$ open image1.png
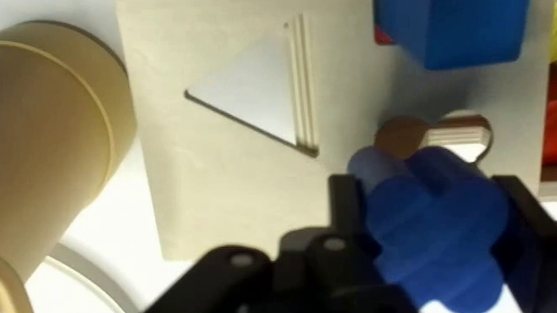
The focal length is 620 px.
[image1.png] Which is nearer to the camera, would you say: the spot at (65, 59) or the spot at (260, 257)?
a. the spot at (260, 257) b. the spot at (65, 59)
a
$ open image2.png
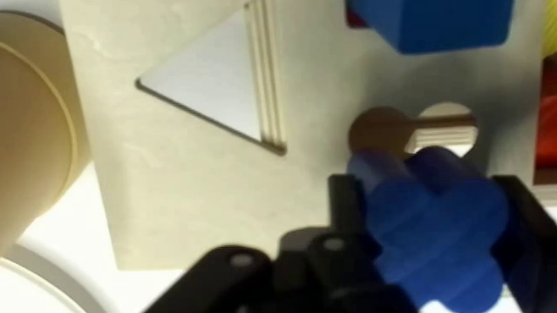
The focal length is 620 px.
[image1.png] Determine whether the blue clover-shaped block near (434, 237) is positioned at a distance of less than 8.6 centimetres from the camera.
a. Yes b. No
b
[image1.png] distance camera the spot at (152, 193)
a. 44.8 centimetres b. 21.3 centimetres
b
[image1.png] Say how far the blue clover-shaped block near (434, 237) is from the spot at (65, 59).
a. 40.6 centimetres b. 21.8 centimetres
b
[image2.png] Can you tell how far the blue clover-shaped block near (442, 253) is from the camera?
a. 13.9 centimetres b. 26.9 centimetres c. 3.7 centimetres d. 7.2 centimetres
a
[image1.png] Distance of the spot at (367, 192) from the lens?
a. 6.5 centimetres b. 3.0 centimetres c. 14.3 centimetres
c
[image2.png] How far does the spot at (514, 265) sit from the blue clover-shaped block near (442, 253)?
1.9 centimetres.
